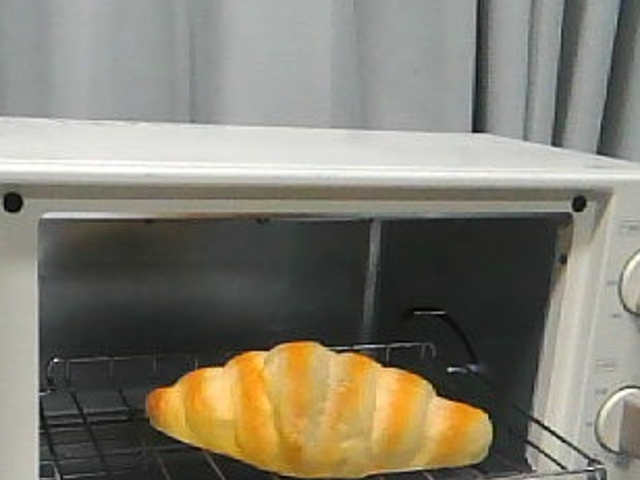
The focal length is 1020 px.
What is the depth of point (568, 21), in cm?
85.4
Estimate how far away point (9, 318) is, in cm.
41.1
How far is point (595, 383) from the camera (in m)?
0.525
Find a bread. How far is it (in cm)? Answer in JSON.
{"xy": [302, 410], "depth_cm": 43.6}
